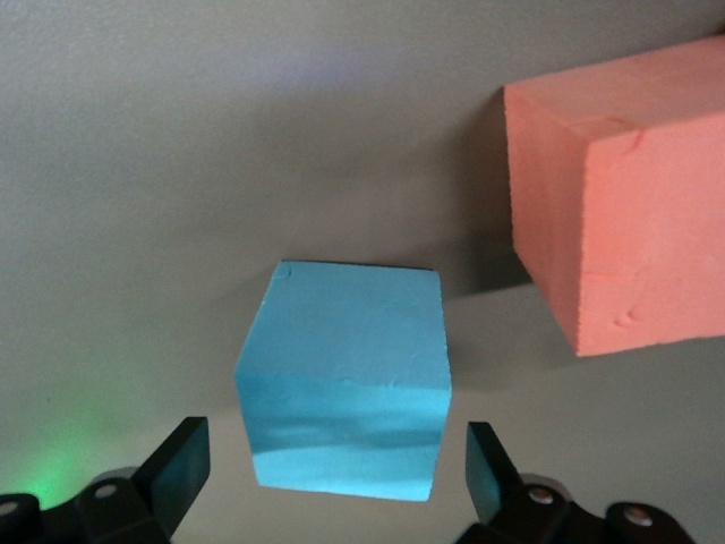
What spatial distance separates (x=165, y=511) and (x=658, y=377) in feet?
0.692

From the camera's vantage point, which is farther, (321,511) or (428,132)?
(321,511)

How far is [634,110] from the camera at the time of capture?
0.297 ft

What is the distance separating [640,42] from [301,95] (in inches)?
3.89

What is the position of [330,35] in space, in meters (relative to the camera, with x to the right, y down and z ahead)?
(-0.010, -0.068, 0.123)

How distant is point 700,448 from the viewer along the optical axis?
0.777 feet

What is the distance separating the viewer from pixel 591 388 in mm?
209

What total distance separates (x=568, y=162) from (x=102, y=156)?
0.140 m

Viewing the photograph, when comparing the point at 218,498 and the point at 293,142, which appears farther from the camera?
the point at 218,498

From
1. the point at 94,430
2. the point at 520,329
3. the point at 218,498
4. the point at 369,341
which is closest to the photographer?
the point at 369,341

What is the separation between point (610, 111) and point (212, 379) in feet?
0.612

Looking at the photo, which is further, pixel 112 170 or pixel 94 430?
pixel 94 430

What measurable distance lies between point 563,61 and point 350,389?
0.368 ft

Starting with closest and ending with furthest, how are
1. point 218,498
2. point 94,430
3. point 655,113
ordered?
point 655,113 → point 94,430 → point 218,498

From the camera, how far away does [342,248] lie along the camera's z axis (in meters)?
0.163

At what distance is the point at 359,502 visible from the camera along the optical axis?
27.1cm

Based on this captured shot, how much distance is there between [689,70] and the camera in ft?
0.341

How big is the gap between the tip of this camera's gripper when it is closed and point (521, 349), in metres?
0.090

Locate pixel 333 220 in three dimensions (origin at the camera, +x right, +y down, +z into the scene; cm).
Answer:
(-1.2, -2.0, 15.7)

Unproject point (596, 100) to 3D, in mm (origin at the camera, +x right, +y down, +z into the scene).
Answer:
(54, -41, 101)

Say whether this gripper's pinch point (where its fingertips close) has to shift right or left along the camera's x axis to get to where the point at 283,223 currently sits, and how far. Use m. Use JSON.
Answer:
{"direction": "left", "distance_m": 0.019}

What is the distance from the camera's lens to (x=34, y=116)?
0.444ft

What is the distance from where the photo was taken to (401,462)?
13.8cm

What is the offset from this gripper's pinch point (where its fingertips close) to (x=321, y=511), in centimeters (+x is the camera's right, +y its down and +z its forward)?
(-1.8, 8.7, 11.3)

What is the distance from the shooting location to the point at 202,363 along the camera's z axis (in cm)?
19.9

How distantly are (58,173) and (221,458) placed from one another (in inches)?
6.62

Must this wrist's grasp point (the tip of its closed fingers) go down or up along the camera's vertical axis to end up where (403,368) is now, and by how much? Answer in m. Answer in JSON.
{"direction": "up", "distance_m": 0.036}
